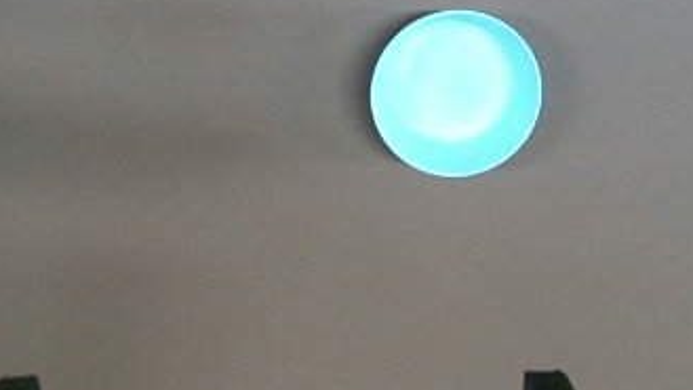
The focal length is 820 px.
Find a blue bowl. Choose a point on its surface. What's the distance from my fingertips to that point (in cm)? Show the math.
Where the fingertips would meet: at (284, 386), depth ≈ 16.4 cm
Blue bowl: at (456, 85), depth ≈ 60.1 cm
Forward = object depth - fingertip depth = 60.1 - 16.4 = 43.7 cm
Right of the fingertips ≈ 9.7 cm
Down from the fingertips ≈ -6.3 cm
Straight-line distance = sqrt(forward^2 + right^2 + down^2) = sqrt(43.7^2 + 9.7^2 + (-6.3)^2) = 45.2 cm
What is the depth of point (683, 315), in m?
0.64
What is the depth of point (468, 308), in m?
0.64
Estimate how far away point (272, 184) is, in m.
0.62
